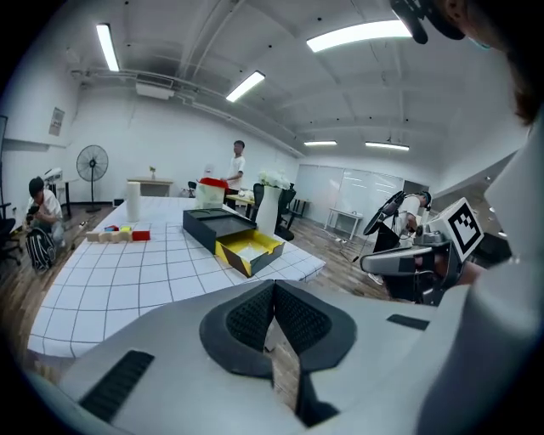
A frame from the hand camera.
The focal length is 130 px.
Say how far pixel <198, 118> is from the container at pixel <246, 251>. In feet, please. Tell me briefly.
14.2 ft or so.
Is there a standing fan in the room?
Yes, a standing fan is near the wall on the left.
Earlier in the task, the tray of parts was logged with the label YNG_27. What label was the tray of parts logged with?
YNG_27
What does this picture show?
A wide-angle view past a gripper's black jaws shows a white table with a grid pattern holding an open box and small blocks, in a bright room with several people.
What's the depth to pixel <256, 170>, in feet? Tell me briefly.
15.1 ft, roughly.
Tell me how far into the scene the container at pixel <246, 251> sits, measured from the camera. In feet, please. Tell me briefly.
About 1.4 ft from the camera.
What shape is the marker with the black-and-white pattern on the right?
The marker is square.
Would you say pixel <198, 118> or pixel <316, 166> is farther from the camera? Tell me briefly.
Pixel <316, 166> is the farther one.
